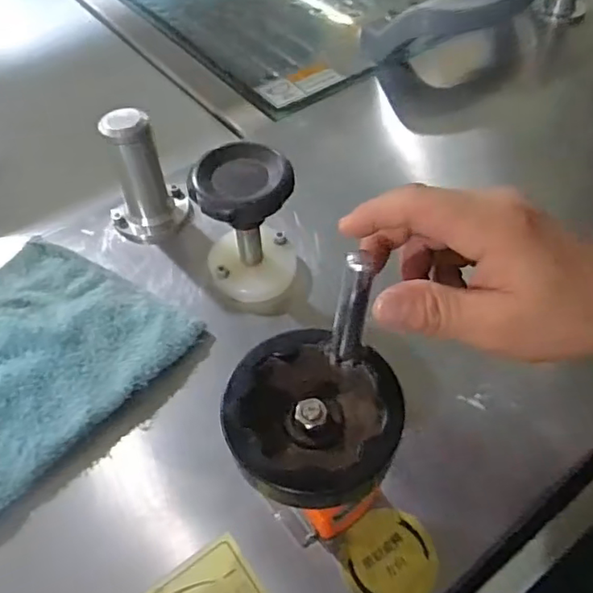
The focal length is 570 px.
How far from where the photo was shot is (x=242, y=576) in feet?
1.129

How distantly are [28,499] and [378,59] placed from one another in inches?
23.54

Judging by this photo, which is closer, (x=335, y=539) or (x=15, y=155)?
(x=335, y=539)

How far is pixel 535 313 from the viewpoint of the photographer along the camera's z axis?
0.265m

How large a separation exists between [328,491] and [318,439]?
3.5cm

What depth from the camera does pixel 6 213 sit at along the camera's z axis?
0.774 meters

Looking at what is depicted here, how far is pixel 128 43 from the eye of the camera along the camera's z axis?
2.387ft

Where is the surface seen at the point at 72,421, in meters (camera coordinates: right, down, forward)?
(-0.155, 0.087, 0.393)

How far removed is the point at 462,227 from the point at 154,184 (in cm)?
32.1

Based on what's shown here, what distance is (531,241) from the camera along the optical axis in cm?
25.8

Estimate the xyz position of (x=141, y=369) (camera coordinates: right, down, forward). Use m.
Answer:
(-0.113, 0.053, 0.416)

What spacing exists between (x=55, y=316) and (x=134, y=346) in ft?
0.221

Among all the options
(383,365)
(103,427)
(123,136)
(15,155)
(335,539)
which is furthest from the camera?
(15,155)

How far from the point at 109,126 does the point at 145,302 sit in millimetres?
146

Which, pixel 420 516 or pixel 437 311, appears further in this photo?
pixel 420 516

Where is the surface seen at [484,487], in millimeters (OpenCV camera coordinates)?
(126, 129, 383)

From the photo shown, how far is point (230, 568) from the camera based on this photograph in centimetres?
34.7

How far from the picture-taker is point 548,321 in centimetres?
26.6

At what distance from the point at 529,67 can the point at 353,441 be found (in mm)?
706

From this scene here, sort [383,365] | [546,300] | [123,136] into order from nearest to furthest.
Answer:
[546,300], [383,365], [123,136]

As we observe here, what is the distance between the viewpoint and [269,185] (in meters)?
0.407

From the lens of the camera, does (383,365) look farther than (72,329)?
No

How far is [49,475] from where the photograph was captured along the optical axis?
384mm
